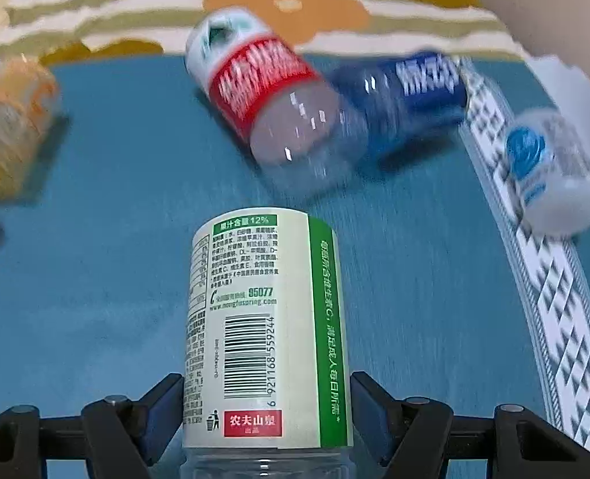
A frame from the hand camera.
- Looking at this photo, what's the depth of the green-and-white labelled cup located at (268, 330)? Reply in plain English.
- Looking through the camera, the green-and-white labelled cup located at (268, 330) is about 0.125m away.
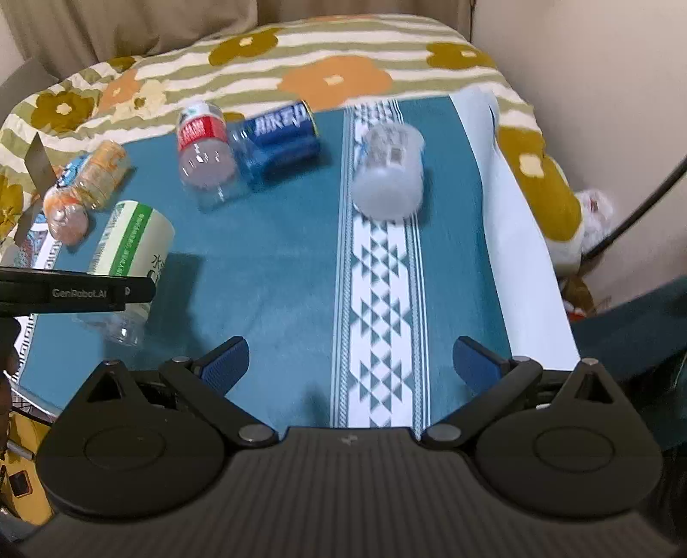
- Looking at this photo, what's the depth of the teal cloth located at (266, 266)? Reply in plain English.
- Looking through the camera, the teal cloth located at (266, 266) is about 0.272m away.
